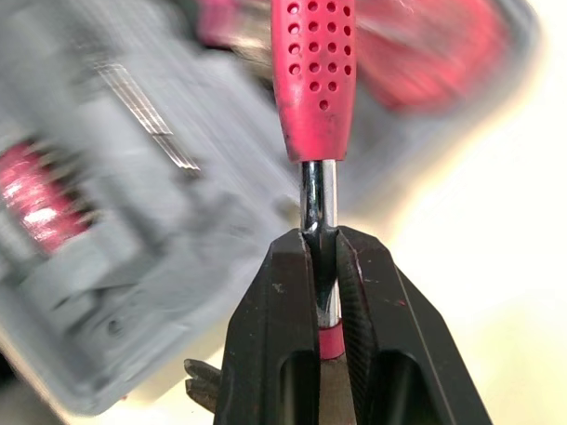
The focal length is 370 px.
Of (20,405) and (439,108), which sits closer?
(439,108)

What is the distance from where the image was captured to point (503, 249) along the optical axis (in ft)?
0.49

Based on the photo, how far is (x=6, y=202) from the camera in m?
0.15

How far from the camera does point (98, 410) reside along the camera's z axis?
0.15 metres

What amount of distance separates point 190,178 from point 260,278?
0.286ft

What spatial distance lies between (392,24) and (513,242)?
4.01 inches

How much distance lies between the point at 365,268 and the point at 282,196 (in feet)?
0.25

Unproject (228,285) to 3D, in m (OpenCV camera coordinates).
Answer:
(-0.023, 0.030, 0.148)

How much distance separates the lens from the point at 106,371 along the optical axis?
15.5cm

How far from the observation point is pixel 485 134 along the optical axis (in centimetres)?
15.0

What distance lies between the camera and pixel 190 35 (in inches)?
5.91

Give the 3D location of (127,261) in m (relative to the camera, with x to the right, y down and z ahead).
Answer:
(-0.065, 0.021, 0.152)

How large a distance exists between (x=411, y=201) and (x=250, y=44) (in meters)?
0.09

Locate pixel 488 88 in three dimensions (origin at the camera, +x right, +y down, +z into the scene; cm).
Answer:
(8.1, -4.9, 14.0)

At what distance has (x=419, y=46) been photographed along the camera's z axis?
0.448 feet

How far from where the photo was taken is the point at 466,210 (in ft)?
0.50

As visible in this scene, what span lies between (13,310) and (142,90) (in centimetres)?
10.9

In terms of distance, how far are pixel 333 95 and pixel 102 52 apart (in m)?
0.11

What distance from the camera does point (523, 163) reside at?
0.489ft
